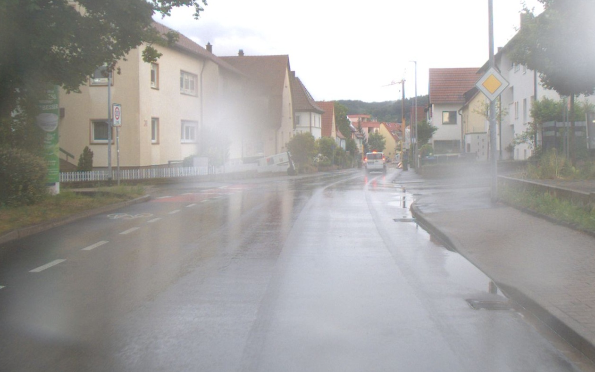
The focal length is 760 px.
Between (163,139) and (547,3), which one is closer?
(547,3)

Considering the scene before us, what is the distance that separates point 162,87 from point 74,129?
536 cm

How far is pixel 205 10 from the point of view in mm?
19060

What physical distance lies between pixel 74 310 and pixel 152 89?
33812 millimetres

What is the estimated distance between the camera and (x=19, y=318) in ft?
58.6

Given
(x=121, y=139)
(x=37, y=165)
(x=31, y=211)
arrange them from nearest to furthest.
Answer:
(x=31, y=211), (x=37, y=165), (x=121, y=139)

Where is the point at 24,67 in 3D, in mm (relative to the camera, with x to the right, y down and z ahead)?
(-4915, -2037, 13895)

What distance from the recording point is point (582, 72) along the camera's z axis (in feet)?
62.9

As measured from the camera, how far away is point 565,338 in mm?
6297

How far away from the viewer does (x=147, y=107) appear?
129 ft

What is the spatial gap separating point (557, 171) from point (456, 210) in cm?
488

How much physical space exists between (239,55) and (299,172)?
15522 millimetres

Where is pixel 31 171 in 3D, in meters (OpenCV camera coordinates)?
(-5.77, -0.32, 16.86)

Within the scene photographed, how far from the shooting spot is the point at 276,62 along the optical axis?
73700 millimetres

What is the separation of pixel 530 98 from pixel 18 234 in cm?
3256

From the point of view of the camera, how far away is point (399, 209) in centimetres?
1813

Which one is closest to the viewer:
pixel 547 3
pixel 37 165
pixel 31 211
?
pixel 31 211

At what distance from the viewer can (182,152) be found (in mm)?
45303

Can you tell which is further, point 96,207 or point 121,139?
point 121,139

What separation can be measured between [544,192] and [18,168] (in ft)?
36.5

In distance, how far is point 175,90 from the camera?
144ft

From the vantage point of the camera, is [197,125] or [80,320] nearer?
[80,320]

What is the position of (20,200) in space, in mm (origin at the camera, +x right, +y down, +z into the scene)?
(-5933, 285, 16643)
